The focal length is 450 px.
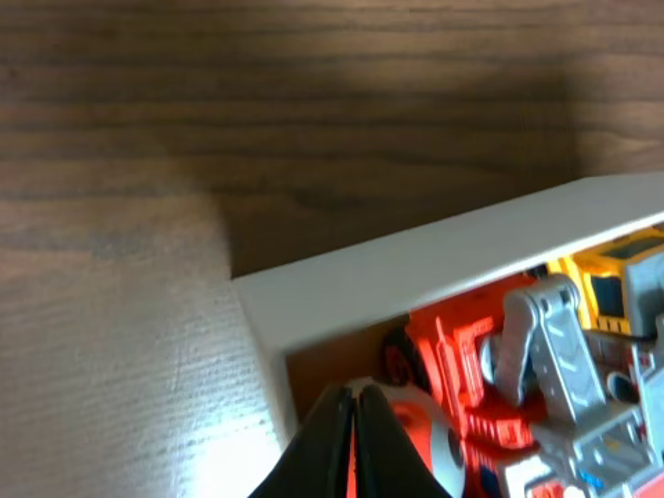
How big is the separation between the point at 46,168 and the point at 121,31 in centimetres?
5.6

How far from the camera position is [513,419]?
0.473ft

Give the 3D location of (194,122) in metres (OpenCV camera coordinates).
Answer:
(-0.053, -0.049, 0.174)

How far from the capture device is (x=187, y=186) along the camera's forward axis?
0.574 feet

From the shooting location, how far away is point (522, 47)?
21.3 cm

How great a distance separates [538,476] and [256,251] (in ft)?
0.423

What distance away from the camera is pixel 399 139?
0.650 ft

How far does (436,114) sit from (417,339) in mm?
103

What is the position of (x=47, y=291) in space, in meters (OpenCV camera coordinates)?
(-0.102, 0.015, 0.164)

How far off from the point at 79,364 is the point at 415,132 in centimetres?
16.5

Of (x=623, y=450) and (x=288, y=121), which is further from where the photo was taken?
(x=288, y=121)

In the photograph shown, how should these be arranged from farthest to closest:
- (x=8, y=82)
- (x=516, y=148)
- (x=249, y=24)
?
(x=516, y=148) → (x=249, y=24) → (x=8, y=82)

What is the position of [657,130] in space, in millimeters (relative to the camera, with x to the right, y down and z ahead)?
(181, -66, 241)

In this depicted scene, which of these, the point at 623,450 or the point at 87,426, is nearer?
the point at 623,450

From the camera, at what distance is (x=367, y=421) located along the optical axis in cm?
7.5

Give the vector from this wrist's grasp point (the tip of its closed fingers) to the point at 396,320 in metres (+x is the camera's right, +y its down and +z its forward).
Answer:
(0.026, -0.002, 0.103)

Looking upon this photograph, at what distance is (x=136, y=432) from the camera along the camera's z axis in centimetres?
17.6

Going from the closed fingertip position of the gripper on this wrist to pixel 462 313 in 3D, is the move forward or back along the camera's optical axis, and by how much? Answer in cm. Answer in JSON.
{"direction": "forward", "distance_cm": 6.1}

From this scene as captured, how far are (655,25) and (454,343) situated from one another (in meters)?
0.220

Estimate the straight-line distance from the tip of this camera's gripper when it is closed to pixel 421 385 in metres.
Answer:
0.082

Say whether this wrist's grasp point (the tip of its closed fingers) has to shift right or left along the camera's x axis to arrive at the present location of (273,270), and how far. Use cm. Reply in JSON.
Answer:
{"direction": "left", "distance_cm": 2.6}

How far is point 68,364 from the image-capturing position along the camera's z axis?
0.168m

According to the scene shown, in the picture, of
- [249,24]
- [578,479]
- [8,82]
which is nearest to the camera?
[578,479]

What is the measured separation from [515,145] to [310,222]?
109 mm

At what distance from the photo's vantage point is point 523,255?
12.0 centimetres

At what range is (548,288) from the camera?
0.134 metres

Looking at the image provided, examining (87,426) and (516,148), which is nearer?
(87,426)
